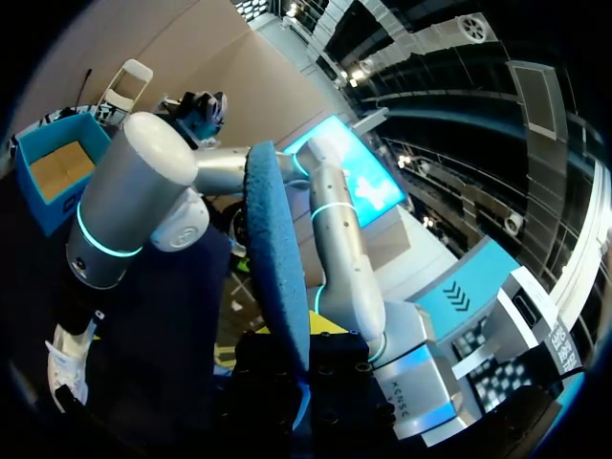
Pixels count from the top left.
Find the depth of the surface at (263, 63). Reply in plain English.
The surface at (263, 63) sits about 1.59 m away.
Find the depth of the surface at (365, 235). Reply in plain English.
The surface at (365, 235) sits about 2.45 m away.
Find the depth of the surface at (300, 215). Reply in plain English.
The surface at (300, 215) sits about 2.20 m away.
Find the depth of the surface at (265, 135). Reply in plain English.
The surface at (265, 135) sits about 1.98 m away.
